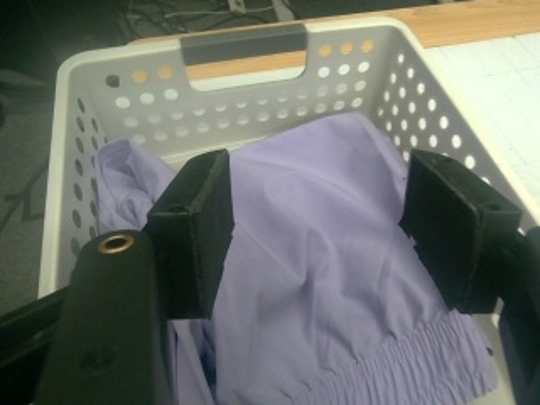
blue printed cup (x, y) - No blue printed cup in this image.
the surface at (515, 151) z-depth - 28.0 cm.
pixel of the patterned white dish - Patterned white dish not found.
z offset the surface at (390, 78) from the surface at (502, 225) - 17.8 cm.
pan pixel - Can't see any pan.
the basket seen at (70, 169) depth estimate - 17.8 cm.
